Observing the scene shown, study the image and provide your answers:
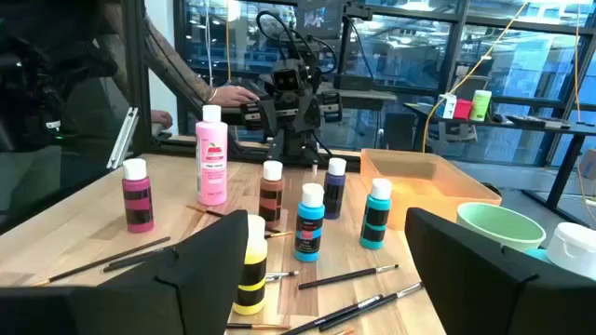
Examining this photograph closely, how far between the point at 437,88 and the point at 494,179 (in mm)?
1208

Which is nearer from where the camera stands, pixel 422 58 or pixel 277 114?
pixel 277 114

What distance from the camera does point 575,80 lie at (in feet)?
11.091

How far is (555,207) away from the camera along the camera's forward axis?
8.884 ft

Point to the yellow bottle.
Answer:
(250,263)

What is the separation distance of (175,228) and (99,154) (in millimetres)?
458

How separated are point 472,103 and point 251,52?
7.225ft

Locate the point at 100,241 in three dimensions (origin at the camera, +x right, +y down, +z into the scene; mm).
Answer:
(-265, 97, 389)

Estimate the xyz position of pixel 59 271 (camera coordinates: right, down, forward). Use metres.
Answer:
(-0.273, 0.117, 0.333)

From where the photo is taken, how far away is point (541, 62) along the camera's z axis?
3.422 m

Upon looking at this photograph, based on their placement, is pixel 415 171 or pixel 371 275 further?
pixel 415 171

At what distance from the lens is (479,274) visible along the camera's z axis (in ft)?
0.227

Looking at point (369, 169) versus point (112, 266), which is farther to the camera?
point (369, 169)

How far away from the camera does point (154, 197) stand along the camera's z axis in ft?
1.705

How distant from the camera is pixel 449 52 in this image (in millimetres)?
3438

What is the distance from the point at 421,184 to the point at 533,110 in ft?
12.606

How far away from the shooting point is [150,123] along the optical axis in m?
0.713

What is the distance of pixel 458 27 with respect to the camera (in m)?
3.361
